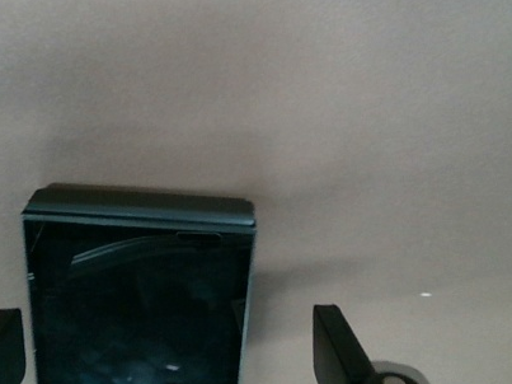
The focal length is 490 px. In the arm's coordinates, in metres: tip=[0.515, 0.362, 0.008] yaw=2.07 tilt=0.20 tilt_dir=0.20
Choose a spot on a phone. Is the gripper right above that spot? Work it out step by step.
Phone: pixel (137, 305)
Spot straight below the gripper: (168, 315)
Offset right in the picture ≈ -0.009 m
Offset up in the picture ≈ 0.007 m
Picture right, in the arm's axes = (cos(yaw), sin(yaw)) = (cos(2.07), sin(2.07)) = (-0.479, 0.878)
Picture up, in the arm's axes = (-sin(yaw), cos(yaw)) = (-0.878, -0.479)
Move = offset right × picture right + offset up × picture up = -0.009 × (-0.479, 0.878) + 0.007 × (-0.878, -0.479) = (-0.002, -0.011) m
Target = tip + move = (0.515, 0.362) + (-0.002, -0.011) = (0.513, 0.351) m
Length of the move = √((-0.002)² + (-0.011)²) = 0.011 m
Lined up (within 0.02 m)? 0.011 < 0.02, so yes
